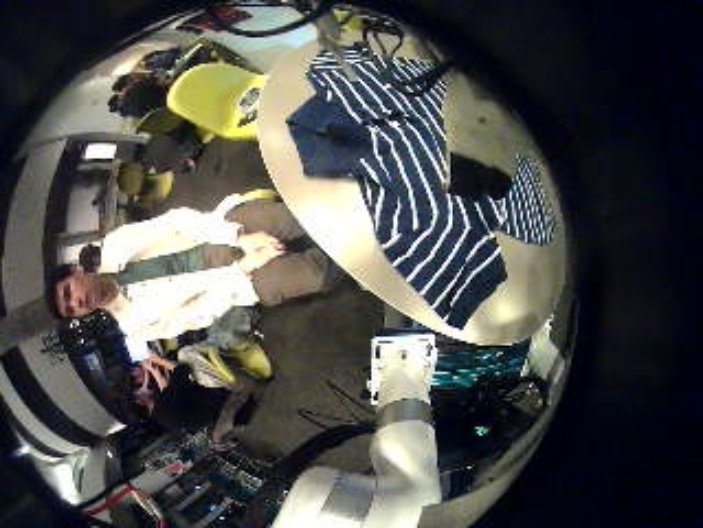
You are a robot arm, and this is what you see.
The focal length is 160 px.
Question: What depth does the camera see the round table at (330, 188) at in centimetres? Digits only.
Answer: 23

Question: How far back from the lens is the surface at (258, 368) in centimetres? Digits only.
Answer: 144

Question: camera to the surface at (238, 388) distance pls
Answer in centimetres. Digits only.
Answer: 105

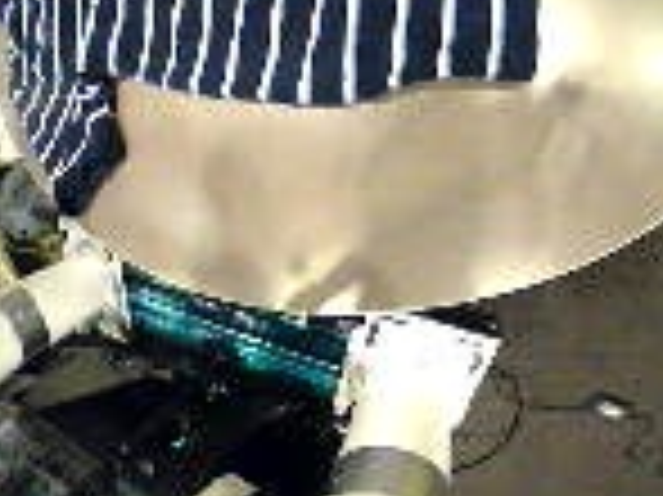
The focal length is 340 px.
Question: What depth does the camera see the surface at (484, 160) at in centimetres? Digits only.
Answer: 21

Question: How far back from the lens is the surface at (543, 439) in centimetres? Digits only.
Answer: 107

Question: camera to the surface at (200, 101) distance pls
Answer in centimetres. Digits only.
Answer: 25

